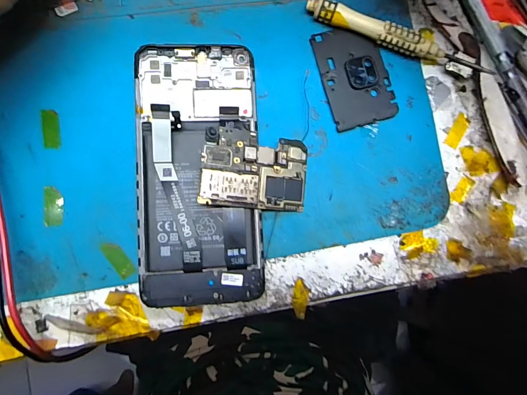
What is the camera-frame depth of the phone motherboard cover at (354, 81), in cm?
21.9
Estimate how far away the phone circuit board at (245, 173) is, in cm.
19.8
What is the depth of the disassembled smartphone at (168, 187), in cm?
19.3
